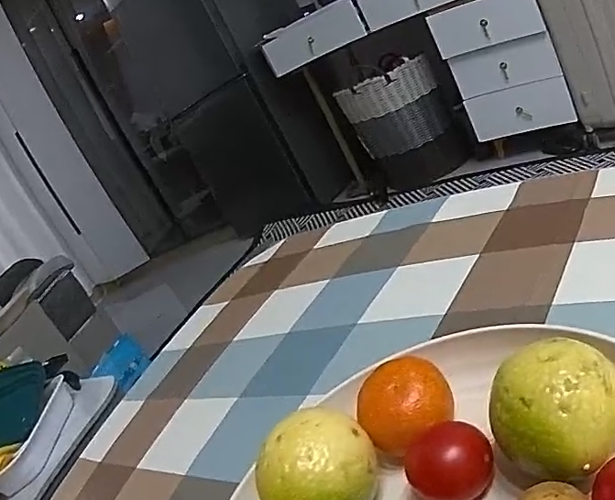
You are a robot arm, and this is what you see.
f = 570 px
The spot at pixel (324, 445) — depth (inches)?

Roughly 7.6 in

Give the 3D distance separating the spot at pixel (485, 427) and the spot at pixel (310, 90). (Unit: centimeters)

Roughly 214.8 cm

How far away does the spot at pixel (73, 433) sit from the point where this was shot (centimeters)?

Roughly 78.3 cm

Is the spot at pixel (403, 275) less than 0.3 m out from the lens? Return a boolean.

False

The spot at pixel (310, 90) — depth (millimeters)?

Roughly 2233 mm

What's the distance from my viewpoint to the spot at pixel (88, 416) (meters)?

Roughly 0.800 m

